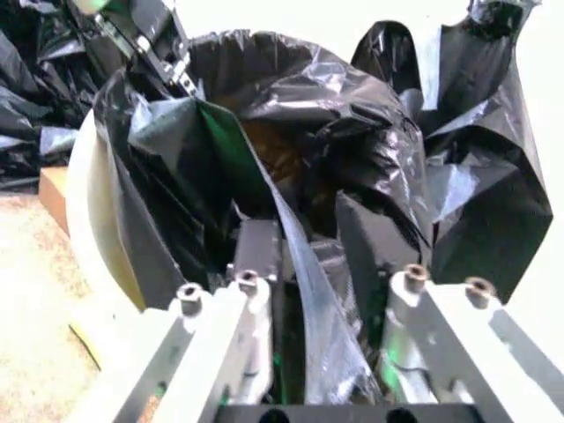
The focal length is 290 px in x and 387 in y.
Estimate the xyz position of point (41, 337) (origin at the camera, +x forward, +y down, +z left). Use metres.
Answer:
(0.445, 0.146, 0.371)

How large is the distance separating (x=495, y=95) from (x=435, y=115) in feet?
0.21

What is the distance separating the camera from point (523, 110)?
320 mm

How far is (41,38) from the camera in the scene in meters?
0.61

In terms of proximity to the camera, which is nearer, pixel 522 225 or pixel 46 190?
pixel 522 225

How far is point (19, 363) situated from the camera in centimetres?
40.9

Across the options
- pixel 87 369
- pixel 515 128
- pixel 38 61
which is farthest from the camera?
pixel 38 61

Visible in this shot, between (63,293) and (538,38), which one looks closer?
(538,38)

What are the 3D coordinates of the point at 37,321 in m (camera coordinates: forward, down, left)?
(0.458, 0.131, 0.389)

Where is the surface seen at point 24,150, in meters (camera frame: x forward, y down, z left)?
(0.612, -0.101, 0.548)

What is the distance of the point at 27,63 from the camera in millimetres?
622

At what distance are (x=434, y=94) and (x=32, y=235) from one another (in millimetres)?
711

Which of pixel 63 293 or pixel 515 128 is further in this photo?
pixel 63 293

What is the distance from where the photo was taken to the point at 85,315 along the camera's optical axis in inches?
18.75

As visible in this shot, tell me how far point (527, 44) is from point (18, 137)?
920mm

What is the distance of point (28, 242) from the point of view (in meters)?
0.54

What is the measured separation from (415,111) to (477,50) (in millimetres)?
126

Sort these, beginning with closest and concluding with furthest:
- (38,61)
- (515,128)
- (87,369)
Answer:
1. (515,128)
2. (87,369)
3. (38,61)

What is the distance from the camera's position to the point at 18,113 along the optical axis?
0.62 m

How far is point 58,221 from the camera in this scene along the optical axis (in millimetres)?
601

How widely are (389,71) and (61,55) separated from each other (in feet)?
2.26

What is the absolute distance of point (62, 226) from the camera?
59.7cm

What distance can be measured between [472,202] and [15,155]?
833 mm
